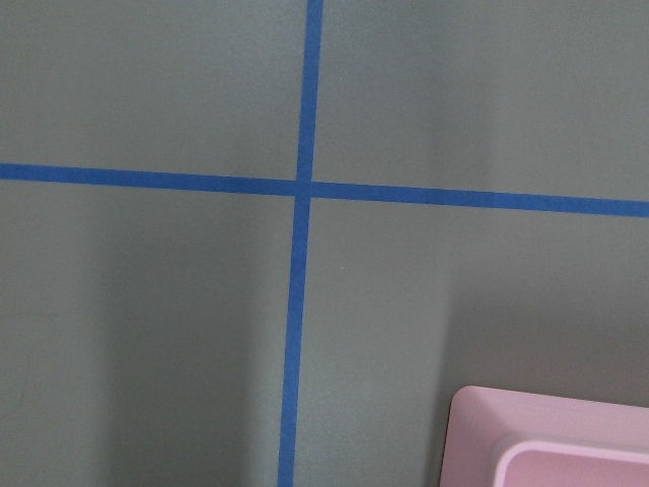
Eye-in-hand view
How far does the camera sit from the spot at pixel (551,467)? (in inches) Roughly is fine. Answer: 12 inches
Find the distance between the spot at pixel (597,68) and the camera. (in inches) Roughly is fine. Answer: 12 inches
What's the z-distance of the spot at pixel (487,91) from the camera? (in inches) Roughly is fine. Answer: 12 inches
